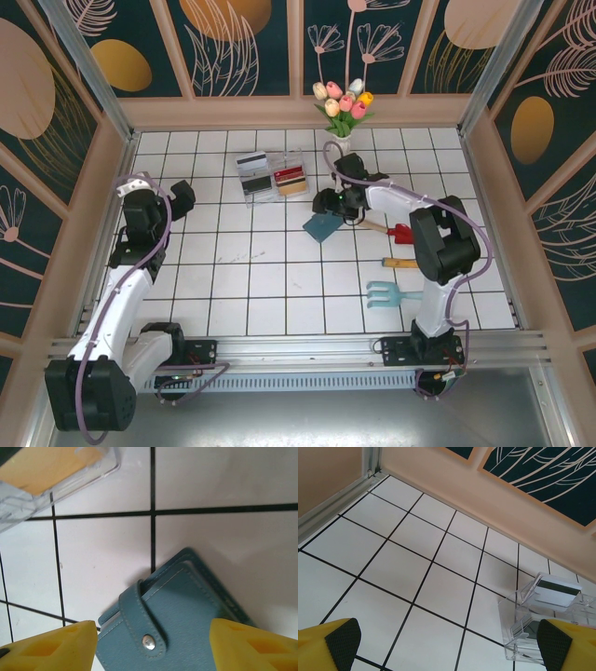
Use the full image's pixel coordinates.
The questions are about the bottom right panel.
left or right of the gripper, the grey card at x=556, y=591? I'm going with right.
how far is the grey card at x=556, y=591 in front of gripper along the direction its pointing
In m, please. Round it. 0.18m.
